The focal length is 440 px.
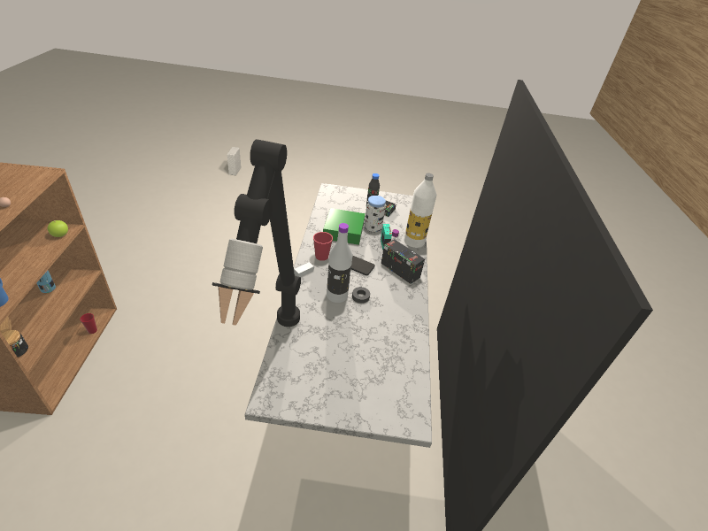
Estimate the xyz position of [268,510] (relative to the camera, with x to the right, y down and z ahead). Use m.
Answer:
(-0.359, 1.027, 1.847)

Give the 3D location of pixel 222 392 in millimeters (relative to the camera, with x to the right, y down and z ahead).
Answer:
(-670, 647, 2243)

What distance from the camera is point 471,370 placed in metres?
1.814

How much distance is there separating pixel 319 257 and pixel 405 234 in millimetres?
382

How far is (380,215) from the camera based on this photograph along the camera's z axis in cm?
180.5

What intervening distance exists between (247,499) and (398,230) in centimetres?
131.5

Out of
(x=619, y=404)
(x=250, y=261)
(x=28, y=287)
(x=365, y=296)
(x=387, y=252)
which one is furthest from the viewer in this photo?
(x=619, y=404)

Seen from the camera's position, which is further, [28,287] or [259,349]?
[259,349]

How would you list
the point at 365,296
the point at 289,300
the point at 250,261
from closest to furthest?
the point at 250,261 < the point at 289,300 < the point at 365,296

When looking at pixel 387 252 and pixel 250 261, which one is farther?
pixel 387 252

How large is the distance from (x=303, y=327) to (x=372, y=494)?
97.9 centimetres

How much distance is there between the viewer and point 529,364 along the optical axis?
4.044ft

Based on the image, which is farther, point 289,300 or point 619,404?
point 619,404

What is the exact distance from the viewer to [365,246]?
1.783m

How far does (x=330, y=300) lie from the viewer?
1.531 m

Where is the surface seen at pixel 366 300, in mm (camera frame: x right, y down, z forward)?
(45, 122, 1538)

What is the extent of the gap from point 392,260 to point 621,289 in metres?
0.889

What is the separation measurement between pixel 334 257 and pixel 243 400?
118.6 cm

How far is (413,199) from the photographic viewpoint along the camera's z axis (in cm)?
169.4

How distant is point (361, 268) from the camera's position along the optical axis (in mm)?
1664

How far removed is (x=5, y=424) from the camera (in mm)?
2018

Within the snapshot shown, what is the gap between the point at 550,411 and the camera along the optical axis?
1067mm

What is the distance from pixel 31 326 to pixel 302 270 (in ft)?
4.667
